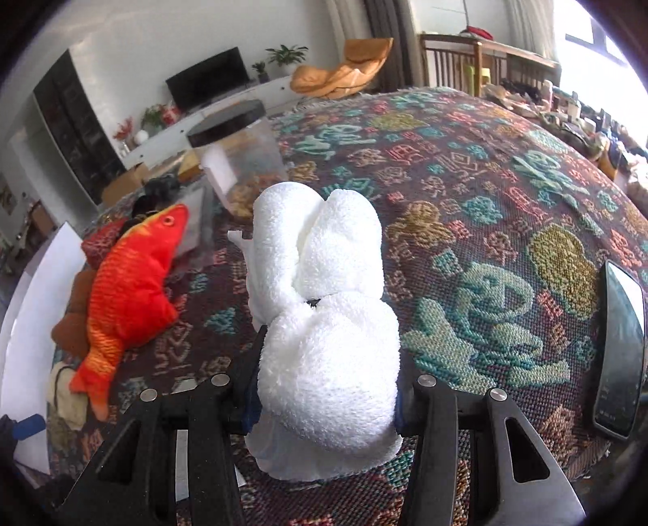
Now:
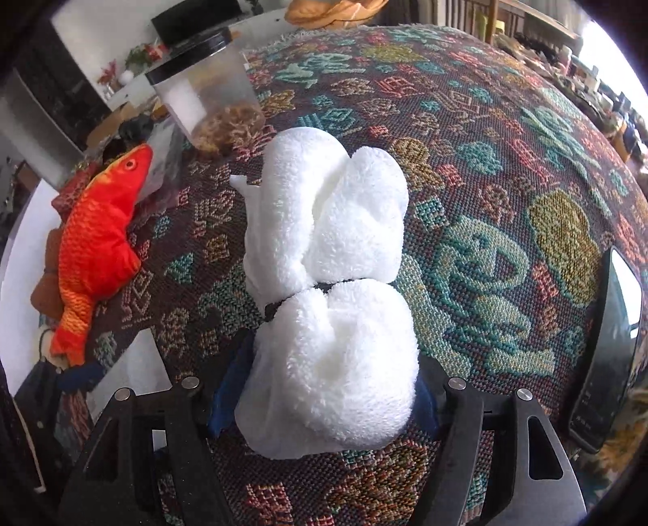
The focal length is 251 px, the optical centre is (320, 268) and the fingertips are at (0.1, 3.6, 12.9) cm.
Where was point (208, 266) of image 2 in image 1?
[250, 320]
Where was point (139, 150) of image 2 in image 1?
[176, 208]
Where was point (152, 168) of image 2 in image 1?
[187, 227]
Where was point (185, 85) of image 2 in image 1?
[219, 152]
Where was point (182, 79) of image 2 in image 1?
[216, 146]
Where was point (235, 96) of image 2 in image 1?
[265, 166]
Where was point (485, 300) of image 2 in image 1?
[500, 328]
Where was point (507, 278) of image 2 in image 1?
[516, 308]
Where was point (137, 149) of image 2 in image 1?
[174, 207]
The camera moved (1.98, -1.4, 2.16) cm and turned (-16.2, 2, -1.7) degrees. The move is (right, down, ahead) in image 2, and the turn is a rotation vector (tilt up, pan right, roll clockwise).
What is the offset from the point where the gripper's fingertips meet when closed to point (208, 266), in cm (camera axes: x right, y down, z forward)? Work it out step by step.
Match in image 1: (250, 320)
Lens distortion: too large to triangulate
Depth ≈ 17.0 cm
Right of the camera ≈ -8.2 cm
Down from the camera ≈ -0.1 cm
Offset = (right, down, depth) − fingertips = (-8.2, -0.1, 17.0) − (0.1, 3.6, 12.9) = (-8.3, -3.7, 4.1) cm
If I closed now, would that point be between the fingertips? no
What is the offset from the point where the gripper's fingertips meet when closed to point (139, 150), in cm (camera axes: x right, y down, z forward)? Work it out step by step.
Match in image 1: (176, 208)
Lens distortion: too large to triangulate
Depth ≈ 18.2 cm
Right of the camera ≈ -18.3 cm
Down from the camera ≈ -11.9 cm
Offset = (right, down, depth) − fingertips = (-18.3, -11.9, 18.2) − (0.1, 3.6, 12.9) = (-18.4, -15.5, 5.3) cm
If I closed now, would that point be between the fingertips? no
